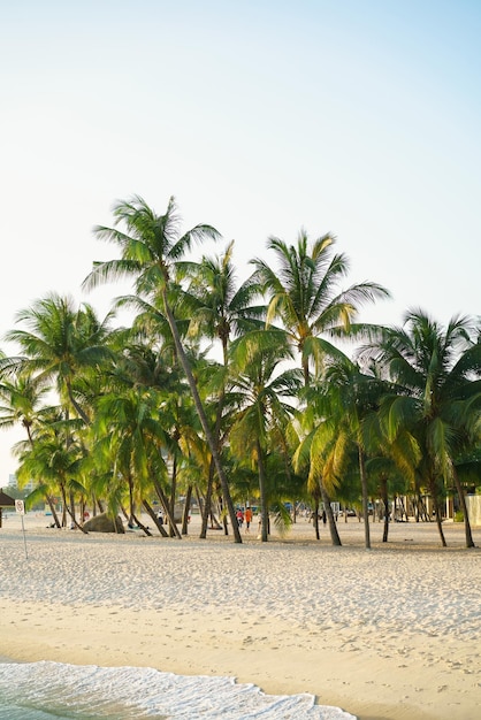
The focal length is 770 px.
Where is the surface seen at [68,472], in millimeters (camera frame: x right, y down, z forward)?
(-7807, 5092, 35094)

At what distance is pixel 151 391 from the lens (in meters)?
28.1

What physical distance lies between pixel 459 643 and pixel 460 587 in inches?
176

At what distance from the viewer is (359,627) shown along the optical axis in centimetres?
945

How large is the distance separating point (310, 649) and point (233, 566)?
8.74m

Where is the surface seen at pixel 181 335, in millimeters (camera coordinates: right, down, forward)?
(-2236, -933, 29172)

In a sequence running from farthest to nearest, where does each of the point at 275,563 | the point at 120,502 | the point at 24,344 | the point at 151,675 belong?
the point at 120,502
the point at 24,344
the point at 275,563
the point at 151,675

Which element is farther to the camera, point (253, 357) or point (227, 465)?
point (227, 465)

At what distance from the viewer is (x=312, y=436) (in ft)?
74.4

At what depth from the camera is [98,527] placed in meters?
37.4

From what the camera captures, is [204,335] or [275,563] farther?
[204,335]

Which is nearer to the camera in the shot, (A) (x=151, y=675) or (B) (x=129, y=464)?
(A) (x=151, y=675)

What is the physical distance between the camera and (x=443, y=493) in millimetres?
36781

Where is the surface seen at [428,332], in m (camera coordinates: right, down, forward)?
(5.62, -0.81, 23.11)

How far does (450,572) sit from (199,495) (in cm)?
3519

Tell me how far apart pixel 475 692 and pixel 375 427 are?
598 inches

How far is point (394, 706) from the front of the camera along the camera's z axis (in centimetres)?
655

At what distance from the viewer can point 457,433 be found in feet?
73.0

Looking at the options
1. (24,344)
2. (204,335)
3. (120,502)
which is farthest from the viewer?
(120,502)

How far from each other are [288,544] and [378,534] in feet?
51.5

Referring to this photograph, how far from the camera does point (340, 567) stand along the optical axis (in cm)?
1656

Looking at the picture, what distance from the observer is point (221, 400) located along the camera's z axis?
2644 centimetres

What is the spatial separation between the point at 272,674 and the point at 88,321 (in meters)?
29.6
